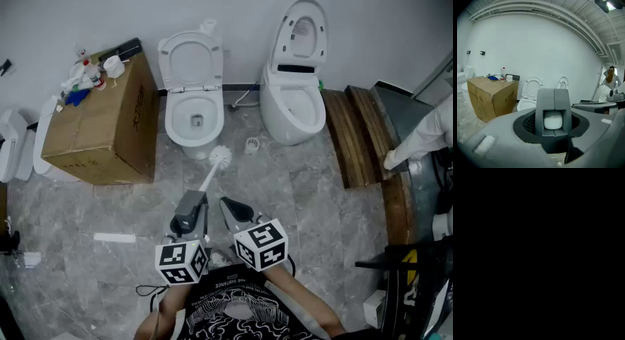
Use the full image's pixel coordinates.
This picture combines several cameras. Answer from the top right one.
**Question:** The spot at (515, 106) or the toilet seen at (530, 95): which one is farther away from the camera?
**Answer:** I'd go with the spot at (515, 106).

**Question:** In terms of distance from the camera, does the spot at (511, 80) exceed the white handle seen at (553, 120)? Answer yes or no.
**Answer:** yes

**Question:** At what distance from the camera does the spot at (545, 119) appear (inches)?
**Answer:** It's about 3 in away.

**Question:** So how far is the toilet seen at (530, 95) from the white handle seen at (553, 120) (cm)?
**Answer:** ~88 cm

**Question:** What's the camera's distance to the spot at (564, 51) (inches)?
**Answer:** Roughly 42 in.

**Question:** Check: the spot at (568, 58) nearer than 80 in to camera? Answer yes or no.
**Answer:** yes

